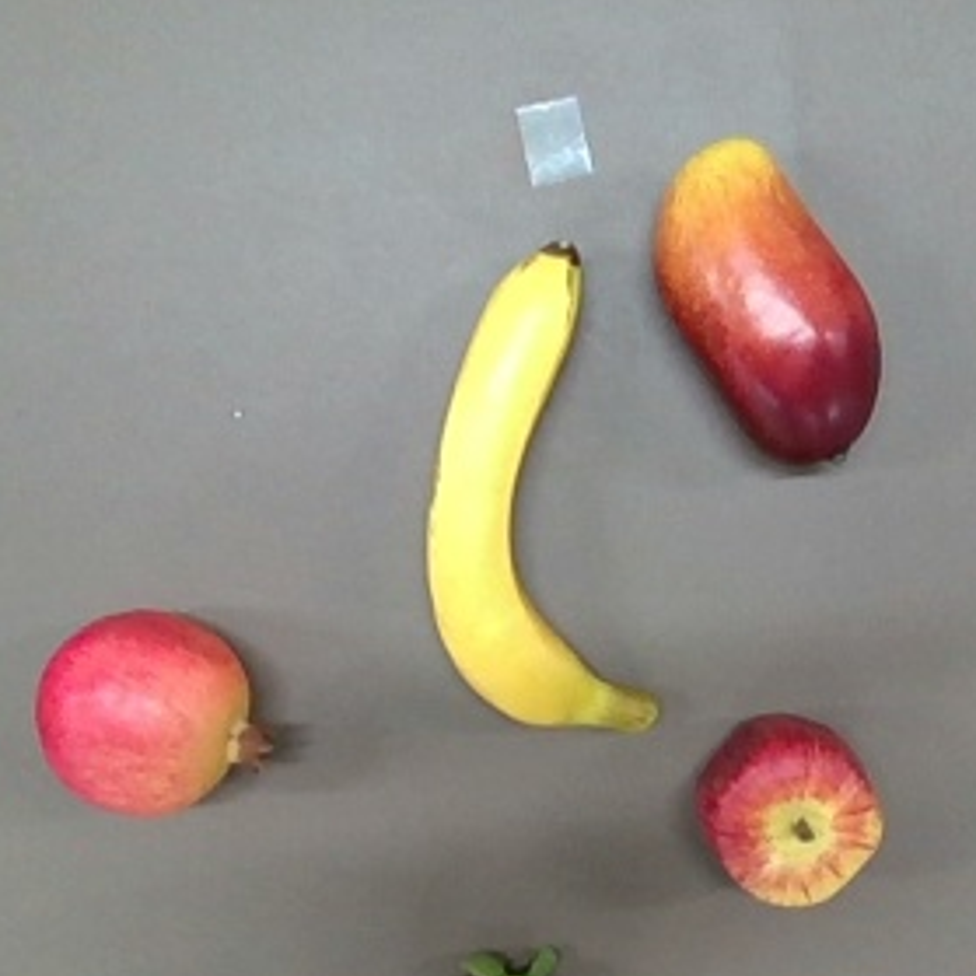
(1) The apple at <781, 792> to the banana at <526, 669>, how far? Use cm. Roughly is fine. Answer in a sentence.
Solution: Between the apple at <781, 792> and the banana at <526, 669>, the distance is 11 centimetres.
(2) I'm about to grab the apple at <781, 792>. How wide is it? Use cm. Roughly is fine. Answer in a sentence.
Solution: The apple at <781, 792> is roughly 6 centimetres across.
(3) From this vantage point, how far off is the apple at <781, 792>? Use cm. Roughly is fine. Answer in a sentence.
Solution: From the viewpoint of this photo, the apple at <781, 792> is 49 centimetres away.
